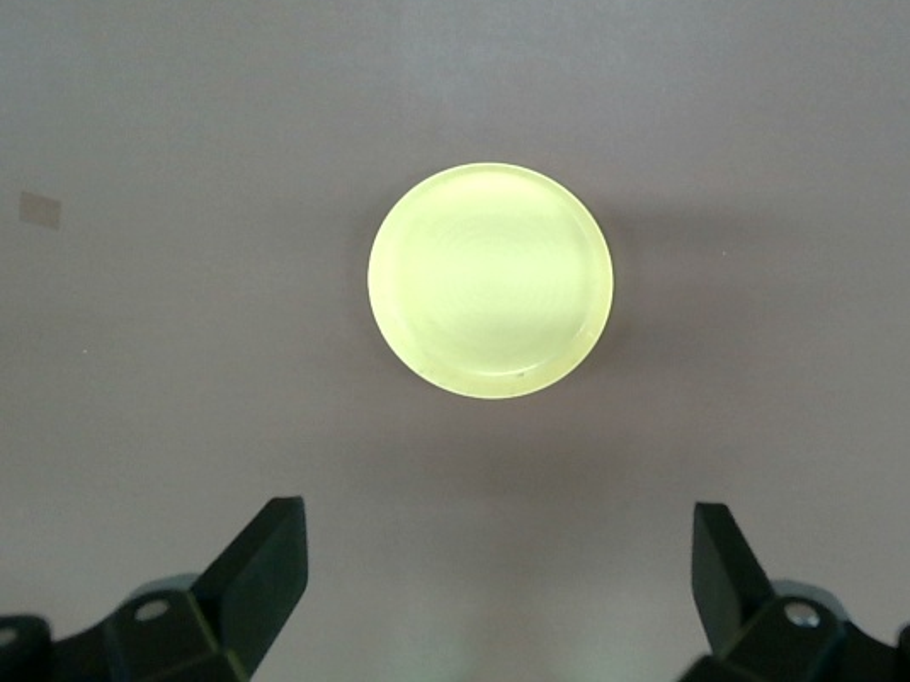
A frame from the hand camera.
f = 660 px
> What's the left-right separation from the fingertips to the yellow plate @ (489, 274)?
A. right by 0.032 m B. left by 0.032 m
B
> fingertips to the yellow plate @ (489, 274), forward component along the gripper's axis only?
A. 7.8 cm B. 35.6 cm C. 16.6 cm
B
